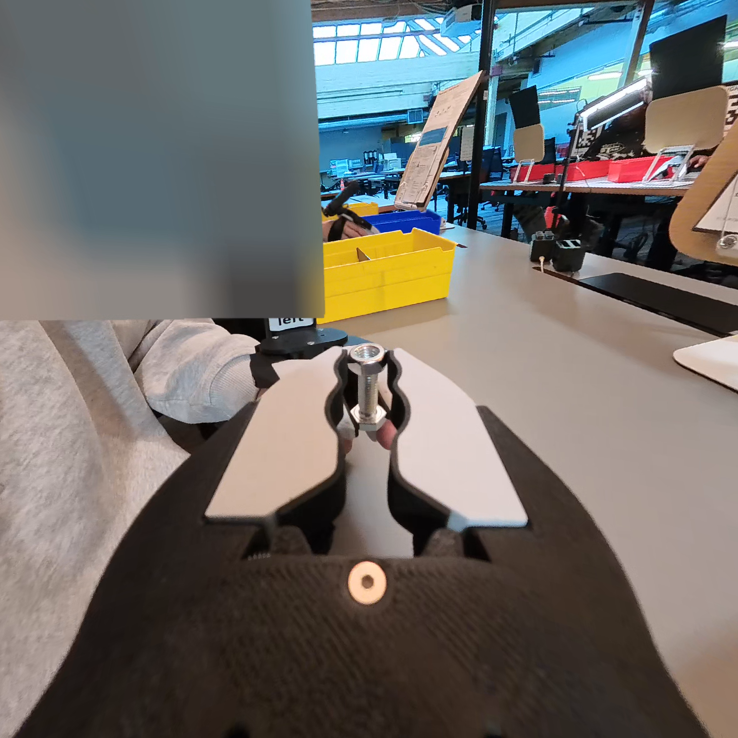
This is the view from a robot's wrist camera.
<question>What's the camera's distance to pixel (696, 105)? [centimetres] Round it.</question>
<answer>136 centimetres</answer>
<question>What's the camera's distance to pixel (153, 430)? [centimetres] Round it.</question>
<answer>33 centimetres</answer>
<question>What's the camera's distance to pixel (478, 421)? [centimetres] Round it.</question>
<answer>9 centimetres</answer>
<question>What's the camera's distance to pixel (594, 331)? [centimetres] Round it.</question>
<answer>45 centimetres</answer>
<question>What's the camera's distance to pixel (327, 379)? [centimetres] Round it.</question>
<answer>11 centimetres</answer>
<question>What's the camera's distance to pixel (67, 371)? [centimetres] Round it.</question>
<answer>24 centimetres</answer>
